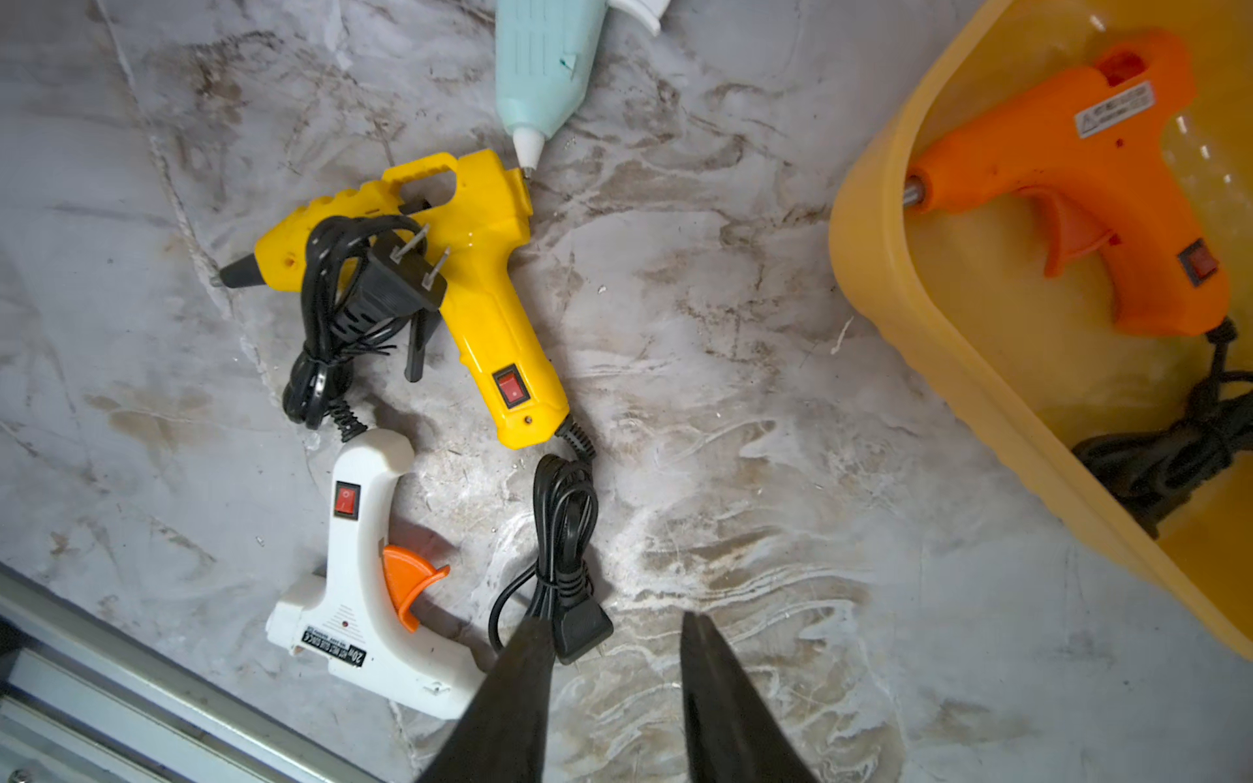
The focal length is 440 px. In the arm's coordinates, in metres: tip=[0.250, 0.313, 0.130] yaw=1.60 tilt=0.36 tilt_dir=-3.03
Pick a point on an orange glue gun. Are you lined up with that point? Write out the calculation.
Orange glue gun: at (1098, 171)
Going straight down, the gripper lands at: (627, 475)
Offset right in the image ≈ 0.179 m
Offset up in the image ≈ 0.121 m
Image right, in the arm's axes = (cos(yaw), sin(yaw)) = (cos(1.60), sin(1.60)) = (-0.029, 1.000)
Image up, in the arm's axes = (-sin(yaw), cos(yaw)) = (-1.000, -0.029)
Move = offset right × image right + offset up × image up = 0.179 × (-0.029, 1.000) + 0.121 × (-1.000, -0.029) = (-0.126, 0.175) m
Target = tip + move = (0.250, 0.313) + (-0.126, 0.175) = (0.124, 0.488) m
Distance to move = √((-0.126)² + 0.175²) = 0.216 m
Lined up (within 0.02 m)? 0.216 ≥ 0.02, so no
